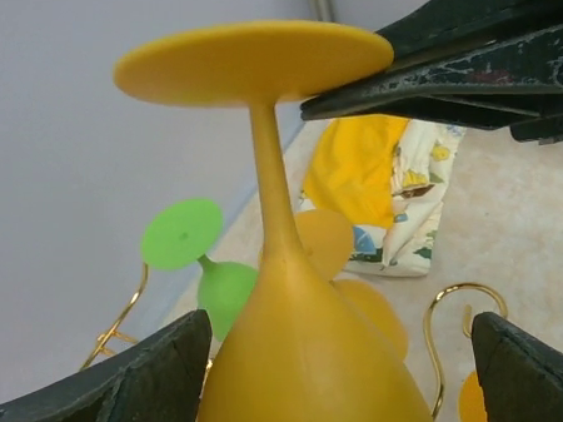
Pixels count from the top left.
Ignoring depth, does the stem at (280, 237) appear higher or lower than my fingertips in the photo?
higher
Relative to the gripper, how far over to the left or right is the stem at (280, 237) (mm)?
17 left
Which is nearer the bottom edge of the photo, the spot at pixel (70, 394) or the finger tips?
the spot at pixel (70, 394)
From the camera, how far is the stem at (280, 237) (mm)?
134
